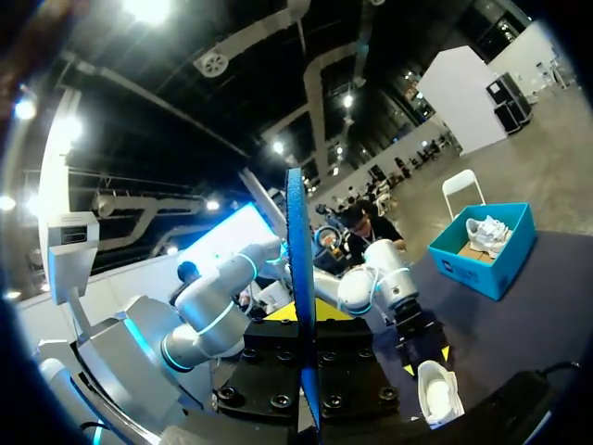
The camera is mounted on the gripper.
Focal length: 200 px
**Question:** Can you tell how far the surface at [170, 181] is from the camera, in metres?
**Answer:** Depth: 4.132m.

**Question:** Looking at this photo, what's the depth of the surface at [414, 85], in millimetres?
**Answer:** Depth: 4701mm.

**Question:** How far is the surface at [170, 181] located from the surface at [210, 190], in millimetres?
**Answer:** My estimate is 1422mm.

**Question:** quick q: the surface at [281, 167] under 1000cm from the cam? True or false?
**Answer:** True.

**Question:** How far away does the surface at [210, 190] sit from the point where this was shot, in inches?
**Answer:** The camera is 212.5in from the surface at [210, 190].

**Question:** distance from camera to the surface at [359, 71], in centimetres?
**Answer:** Looks like 470.7cm.

